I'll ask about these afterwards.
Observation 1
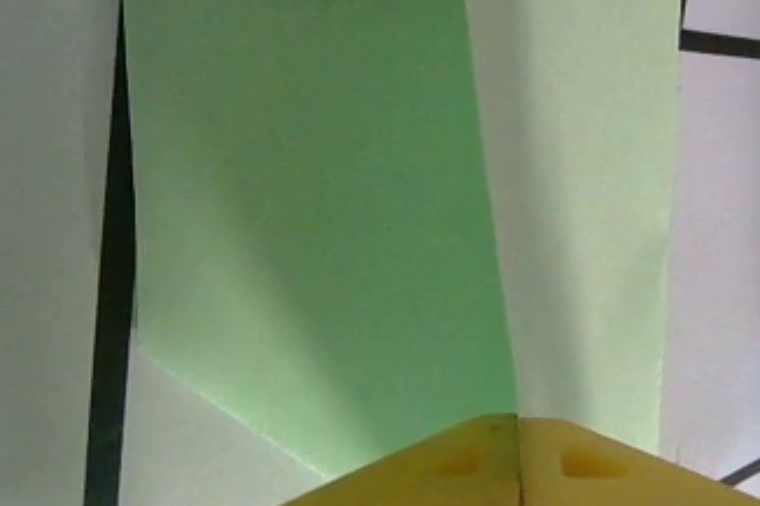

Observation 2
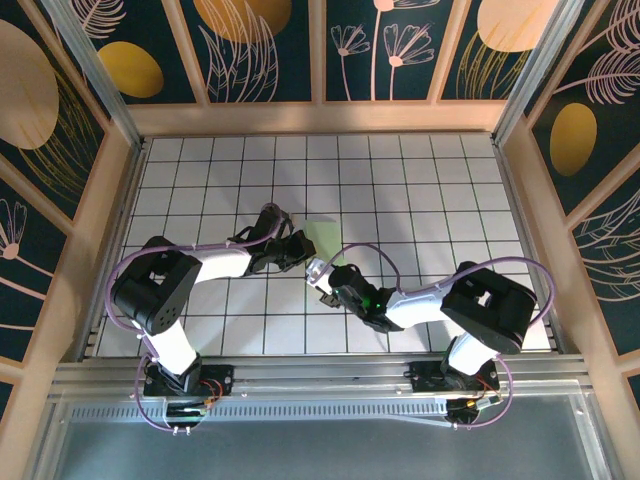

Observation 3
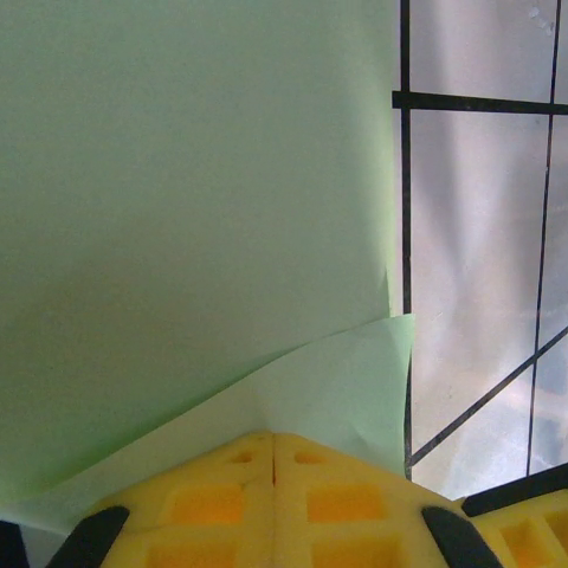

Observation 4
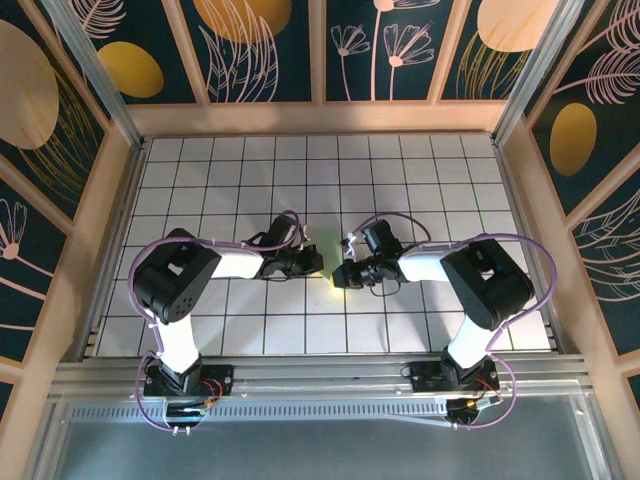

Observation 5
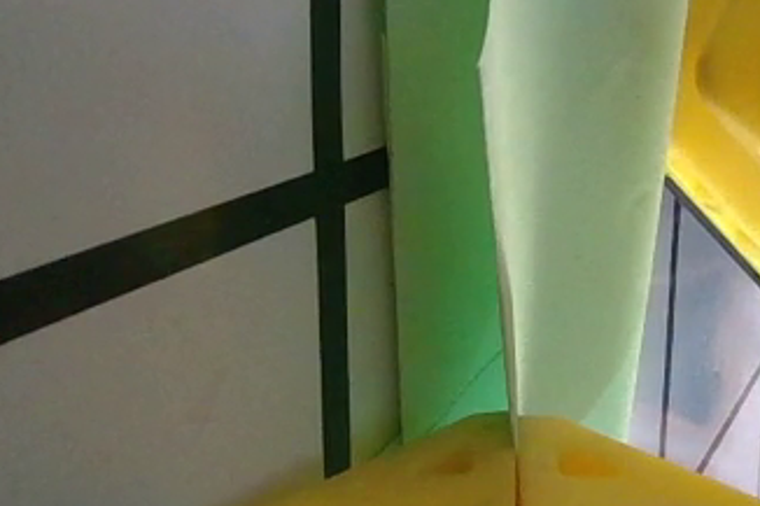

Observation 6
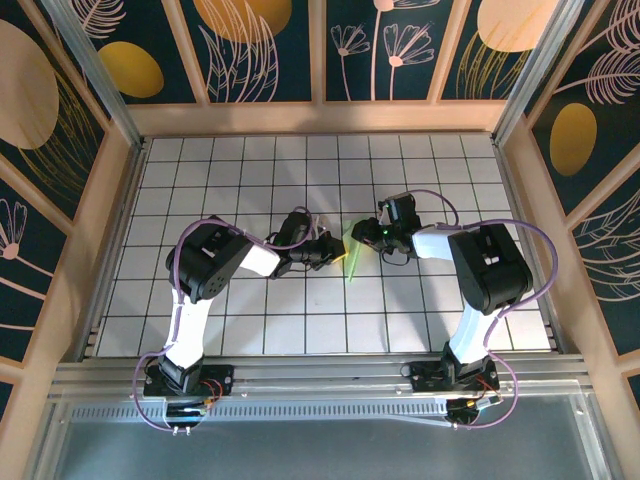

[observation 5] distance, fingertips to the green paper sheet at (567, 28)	4.5 cm
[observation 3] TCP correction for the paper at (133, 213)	Left: 2.0 cm, up: 5.1 cm
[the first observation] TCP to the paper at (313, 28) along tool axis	3.1 cm
